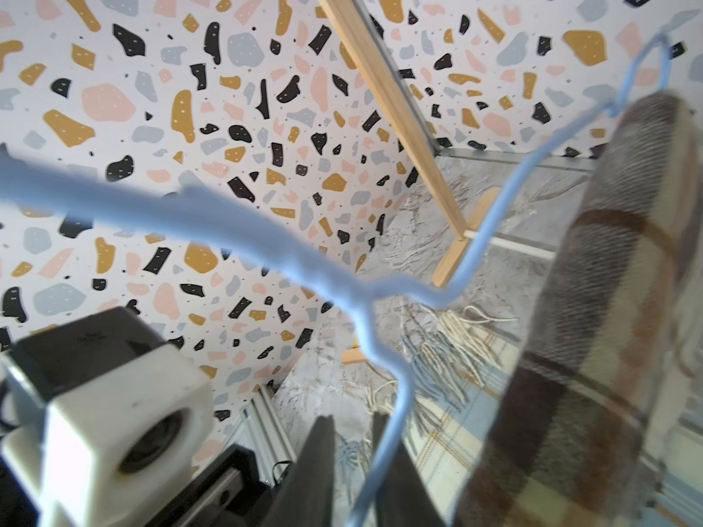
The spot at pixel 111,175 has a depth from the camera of 48 cm.
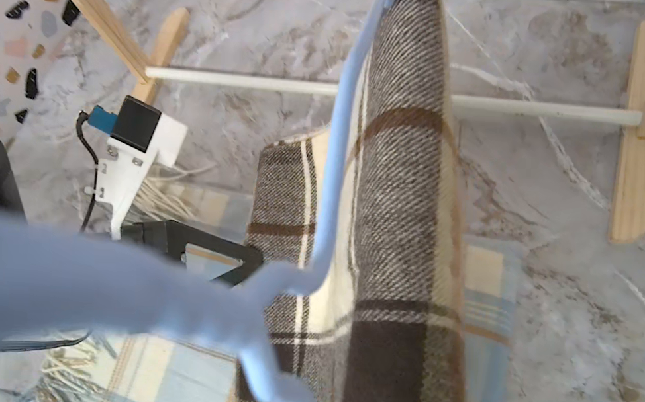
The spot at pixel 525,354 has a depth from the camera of 40 cm.
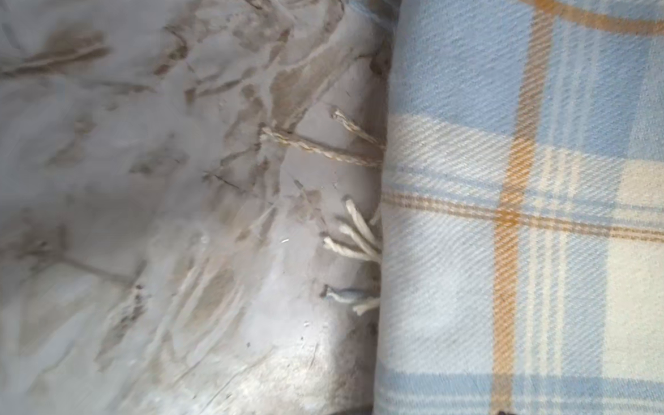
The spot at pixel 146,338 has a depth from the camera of 16 cm.
